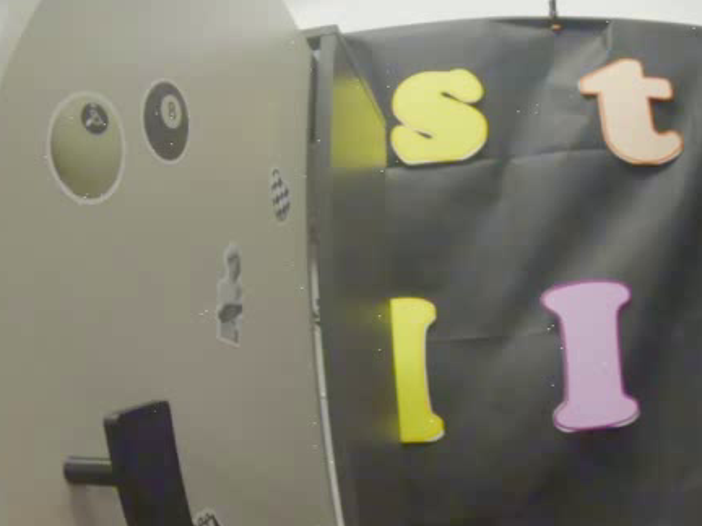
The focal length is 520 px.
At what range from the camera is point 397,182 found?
3.628 feet

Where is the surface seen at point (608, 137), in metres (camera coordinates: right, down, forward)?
(0.504, -0.324, 0.964)

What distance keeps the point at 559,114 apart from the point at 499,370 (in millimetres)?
634

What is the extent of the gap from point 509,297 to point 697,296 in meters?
0.382

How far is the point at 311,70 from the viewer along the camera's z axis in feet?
1.685

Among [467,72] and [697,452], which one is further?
[467,72]

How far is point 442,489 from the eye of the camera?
0.956 m

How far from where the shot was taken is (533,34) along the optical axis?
42.17 inches

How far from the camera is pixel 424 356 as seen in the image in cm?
102.0

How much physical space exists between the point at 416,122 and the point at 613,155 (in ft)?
1.387

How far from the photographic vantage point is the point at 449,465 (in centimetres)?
96.1

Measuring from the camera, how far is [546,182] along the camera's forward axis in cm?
99.6

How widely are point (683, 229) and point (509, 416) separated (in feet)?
1.834

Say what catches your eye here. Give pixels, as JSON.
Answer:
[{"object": "cabinet door", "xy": [142, 299]}]

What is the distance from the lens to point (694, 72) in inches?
36.46

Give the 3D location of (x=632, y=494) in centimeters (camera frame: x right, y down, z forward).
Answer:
(54.9, 51.3, 82.6)
